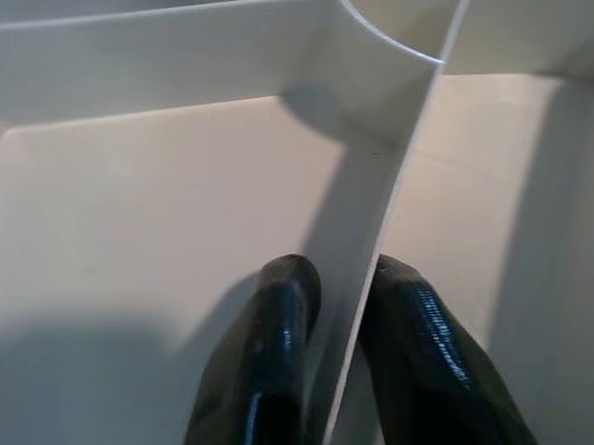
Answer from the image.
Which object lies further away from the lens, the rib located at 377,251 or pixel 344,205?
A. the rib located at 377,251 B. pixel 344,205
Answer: B. pixel 344,205
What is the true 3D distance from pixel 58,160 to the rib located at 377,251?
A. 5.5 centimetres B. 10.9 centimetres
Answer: B. 10.9 centimetres
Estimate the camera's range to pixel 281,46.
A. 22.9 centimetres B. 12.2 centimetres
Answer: B. 12.2 centimetres
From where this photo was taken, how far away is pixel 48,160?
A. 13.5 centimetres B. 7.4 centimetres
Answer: A. 13.5 centimetres
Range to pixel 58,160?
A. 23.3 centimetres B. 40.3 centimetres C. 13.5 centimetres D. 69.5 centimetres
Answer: C. 13.5 centimetres
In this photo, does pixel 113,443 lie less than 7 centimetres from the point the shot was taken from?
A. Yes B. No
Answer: B. No
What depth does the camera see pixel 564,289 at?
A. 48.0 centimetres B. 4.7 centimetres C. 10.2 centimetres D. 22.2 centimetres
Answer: C. 10.2 centimetres
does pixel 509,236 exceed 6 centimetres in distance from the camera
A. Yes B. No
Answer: A. Yes
